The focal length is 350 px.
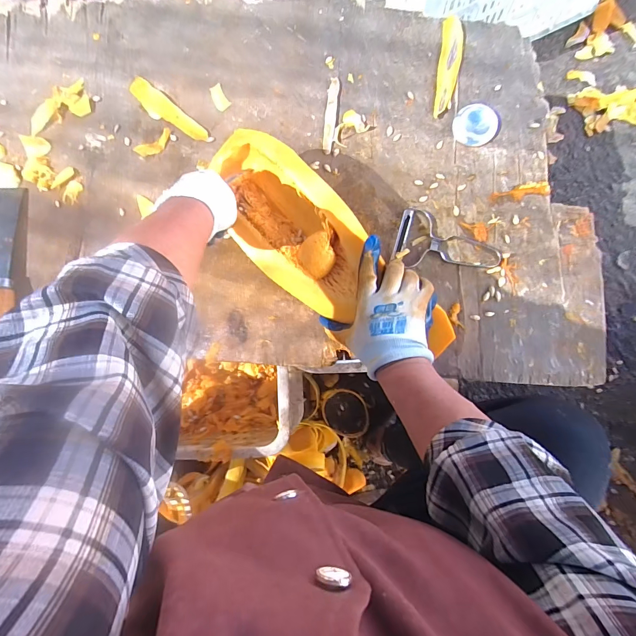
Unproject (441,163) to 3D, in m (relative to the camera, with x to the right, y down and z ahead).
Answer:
(0.190, -0.239, 0.540)

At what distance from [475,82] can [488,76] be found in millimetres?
22

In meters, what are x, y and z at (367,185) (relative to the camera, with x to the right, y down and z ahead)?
(0.076, -0.204, 0.538)

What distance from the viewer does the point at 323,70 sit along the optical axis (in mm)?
571

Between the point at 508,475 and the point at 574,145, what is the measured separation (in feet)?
2.780

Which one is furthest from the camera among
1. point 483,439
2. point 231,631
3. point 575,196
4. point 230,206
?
point 575,196

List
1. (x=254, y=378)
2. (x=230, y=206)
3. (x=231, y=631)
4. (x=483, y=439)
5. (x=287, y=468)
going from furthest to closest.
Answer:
(x=254, y=378), (x=287, y=468), (x=230, y=206), (x=483, y=439), (x=231, y=631)

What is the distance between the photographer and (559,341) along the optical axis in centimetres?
48.9

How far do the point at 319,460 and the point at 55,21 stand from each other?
0.943m

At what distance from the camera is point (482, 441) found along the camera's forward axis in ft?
0.982

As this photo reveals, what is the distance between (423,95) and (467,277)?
0.301 meters

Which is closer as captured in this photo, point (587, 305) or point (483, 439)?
point (483, 439)

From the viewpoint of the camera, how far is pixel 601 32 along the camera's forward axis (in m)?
0.817

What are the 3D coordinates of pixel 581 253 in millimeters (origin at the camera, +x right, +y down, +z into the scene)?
(375, -91, 498)

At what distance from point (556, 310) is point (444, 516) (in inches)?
13.80

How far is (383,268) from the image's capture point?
43.4 centimetres

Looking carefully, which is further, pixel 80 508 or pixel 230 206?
pixel 230 206

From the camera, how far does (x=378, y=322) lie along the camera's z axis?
41.3 centimetres

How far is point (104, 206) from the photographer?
59.3cm

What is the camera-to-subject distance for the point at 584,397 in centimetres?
74.3

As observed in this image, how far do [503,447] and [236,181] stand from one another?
460mm

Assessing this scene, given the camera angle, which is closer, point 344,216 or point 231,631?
point 231,631

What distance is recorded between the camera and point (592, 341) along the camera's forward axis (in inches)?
19.10
